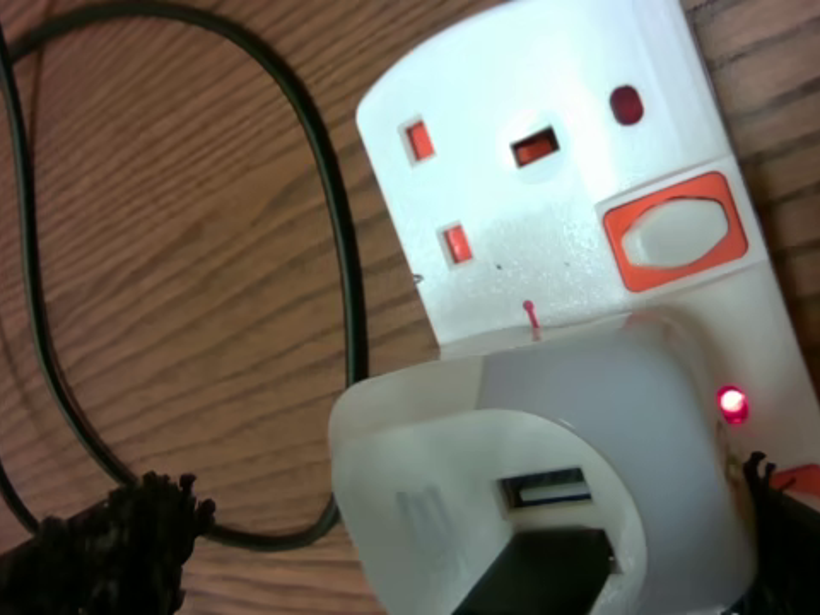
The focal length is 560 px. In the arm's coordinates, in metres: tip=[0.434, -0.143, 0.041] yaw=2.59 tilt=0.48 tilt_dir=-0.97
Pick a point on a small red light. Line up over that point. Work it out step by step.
Small red light: at (732, 398)
Spot straight below the gripper: (461, 508)
Error right in the image ≈ 0.039 m
Error up in the image ≈ 0.018 m
Image right, in the arm's axes = (cos(yaw), sin(yaw)) = (cos(2.59), sin(2.59)) = (-0.852, 0.524)
Image up, in the arm's axes = (-sin(yaw), cos(yaw)) = (-0.524, -0.852)
Move = error right · image right + error up · image up = 0.039 · (-0.852, 0.524) + 0.018 · (-0.524, -0.852) = (-0.043, 0.005) m
New position = tip + move = (0.434, -0.143) + (-0.043, 0.005) = (0.391, -0.138) m
Length of the move = √((-0.043)² + 0.005²) = 0.043 m
Lined up before moving (within 0.02 m)? 0.043 ≥ 0.02, so no
